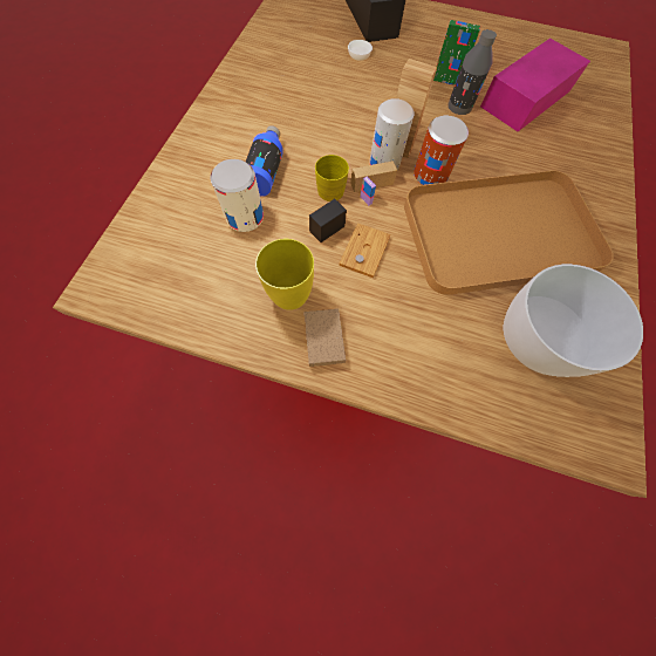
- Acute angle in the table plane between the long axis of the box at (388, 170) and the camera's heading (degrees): 71
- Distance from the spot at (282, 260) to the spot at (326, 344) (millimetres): 163
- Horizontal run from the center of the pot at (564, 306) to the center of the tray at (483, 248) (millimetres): 220
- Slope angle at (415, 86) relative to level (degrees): 90
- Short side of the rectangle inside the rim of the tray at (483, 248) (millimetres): 231
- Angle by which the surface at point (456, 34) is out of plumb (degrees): 0
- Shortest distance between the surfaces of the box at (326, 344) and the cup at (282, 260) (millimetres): 14
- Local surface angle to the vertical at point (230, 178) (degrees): 90
